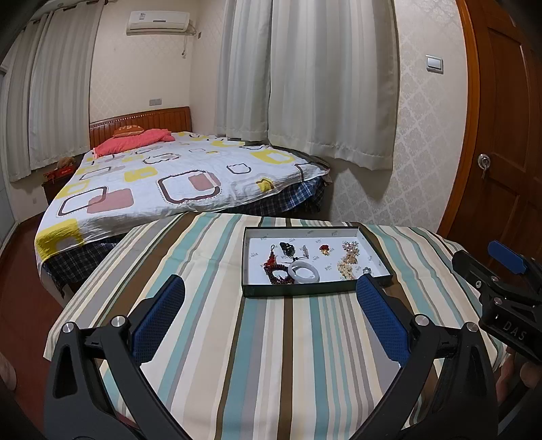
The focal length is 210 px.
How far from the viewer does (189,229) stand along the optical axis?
0.588m

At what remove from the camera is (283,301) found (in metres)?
0.379

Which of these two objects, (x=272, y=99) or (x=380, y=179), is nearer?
(x=380, y=179)

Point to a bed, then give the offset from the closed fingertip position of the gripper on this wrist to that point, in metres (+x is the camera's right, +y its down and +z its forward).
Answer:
(163, 183), offset (-0.454, -0.183, 0.657)

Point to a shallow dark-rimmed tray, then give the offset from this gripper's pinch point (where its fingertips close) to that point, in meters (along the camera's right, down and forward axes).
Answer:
(315, 290), offset (0.087, 0.106, 0.256)

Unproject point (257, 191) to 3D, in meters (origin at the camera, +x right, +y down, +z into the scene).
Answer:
(-0.059, -0.120, 0.929)

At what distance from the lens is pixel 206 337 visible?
11.60 inches

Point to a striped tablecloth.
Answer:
(271, 355)

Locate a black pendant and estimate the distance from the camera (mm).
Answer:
(287, 248), 512 mm

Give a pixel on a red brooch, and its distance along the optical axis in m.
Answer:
(325, 249), 0.523 m

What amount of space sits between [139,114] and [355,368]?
288.3 cm

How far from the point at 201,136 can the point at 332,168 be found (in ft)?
4.920

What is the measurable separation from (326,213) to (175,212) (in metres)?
0.952

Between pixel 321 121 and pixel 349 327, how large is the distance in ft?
3.304

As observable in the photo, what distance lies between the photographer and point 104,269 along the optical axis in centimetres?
39.4

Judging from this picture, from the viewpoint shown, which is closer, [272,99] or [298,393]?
[298,393]

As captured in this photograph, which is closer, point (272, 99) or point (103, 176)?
point (103, 176)

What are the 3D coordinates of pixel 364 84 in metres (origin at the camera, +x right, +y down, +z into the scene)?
(0.435, -0.627, 0.755)

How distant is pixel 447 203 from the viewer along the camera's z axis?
0.730m

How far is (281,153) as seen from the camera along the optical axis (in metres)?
1.267

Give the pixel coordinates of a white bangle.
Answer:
(304, 272)

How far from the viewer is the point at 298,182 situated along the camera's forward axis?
3.539 feet

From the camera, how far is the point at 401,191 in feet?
2.976
